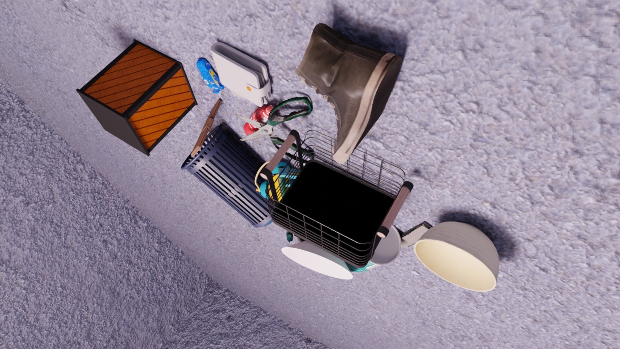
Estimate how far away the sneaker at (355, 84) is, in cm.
64.9
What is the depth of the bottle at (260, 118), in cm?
89.3
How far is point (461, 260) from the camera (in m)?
0.76
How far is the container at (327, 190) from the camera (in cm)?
80.8
